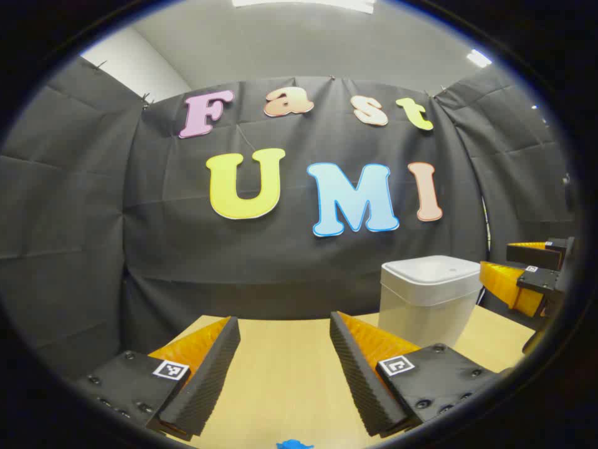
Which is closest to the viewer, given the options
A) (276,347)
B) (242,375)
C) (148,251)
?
(242,375)

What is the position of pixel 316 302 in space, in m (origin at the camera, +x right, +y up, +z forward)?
(0.074, -0.345, 0.726)

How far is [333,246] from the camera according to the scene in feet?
2.431

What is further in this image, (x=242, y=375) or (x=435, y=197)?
(x=435, y=197)

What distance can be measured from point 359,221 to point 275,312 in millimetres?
521

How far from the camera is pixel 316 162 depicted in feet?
2.476

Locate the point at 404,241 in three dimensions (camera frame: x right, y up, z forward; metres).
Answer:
(0.441, -0.075, 0.746)

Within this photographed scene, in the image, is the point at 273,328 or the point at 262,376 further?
the point at 273,328

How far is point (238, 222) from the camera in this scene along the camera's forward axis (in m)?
0.729

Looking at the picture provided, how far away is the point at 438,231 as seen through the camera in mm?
767

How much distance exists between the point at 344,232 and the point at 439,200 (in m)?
0.515

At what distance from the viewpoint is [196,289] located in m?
0.698

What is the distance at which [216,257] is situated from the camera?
712 mm

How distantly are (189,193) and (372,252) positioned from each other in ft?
2.586

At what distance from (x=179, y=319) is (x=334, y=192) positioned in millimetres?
910

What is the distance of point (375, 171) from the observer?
75.9cm

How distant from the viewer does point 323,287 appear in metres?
0.731

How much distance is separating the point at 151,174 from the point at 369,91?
118.7 centimetres

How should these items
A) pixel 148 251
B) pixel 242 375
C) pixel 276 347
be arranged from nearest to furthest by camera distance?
pixel 242 375 → pixel 276 347 → pixel 148 251

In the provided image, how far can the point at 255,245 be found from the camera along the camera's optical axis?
2.380 ft

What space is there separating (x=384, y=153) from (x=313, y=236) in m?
0.512

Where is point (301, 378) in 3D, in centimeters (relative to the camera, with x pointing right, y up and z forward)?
(2.3, -41.9, 34.5)

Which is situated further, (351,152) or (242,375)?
(351,152)
